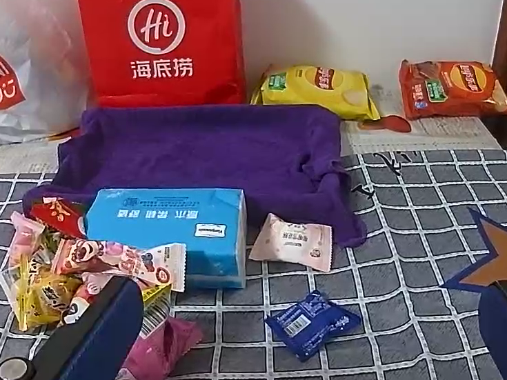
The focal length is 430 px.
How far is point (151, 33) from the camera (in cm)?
54.8
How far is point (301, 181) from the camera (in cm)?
50.0
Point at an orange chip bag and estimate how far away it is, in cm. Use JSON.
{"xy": [434, 88], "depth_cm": 66.3}
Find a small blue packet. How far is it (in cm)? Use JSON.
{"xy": [304, 327], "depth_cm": 33.3}
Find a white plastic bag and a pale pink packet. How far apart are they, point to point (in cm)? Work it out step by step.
White plastic bag: at (13, 69), depth ≈ 50.1 cm
Pale pink packet: at (281, 241), depth ≈ 41.0 cm
Offset in the image plane ≈ 46.0 cm
Depth offset = 50.1 - 41.0 = 9.1 cm
Distance = sqrt(offset in the image plane^2 + depth offset^2) = sqrt(46.0^2 + 9.1^2) = 46.9 cm
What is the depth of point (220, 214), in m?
0.38
